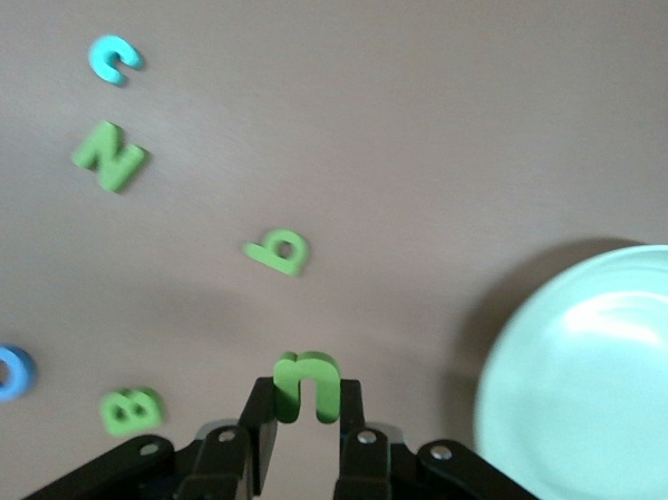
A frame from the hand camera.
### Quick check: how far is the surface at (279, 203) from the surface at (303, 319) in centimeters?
7.1

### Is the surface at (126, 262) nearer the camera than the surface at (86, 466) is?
No

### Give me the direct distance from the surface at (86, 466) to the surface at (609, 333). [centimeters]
27.6

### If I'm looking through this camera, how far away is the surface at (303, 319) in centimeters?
26.0

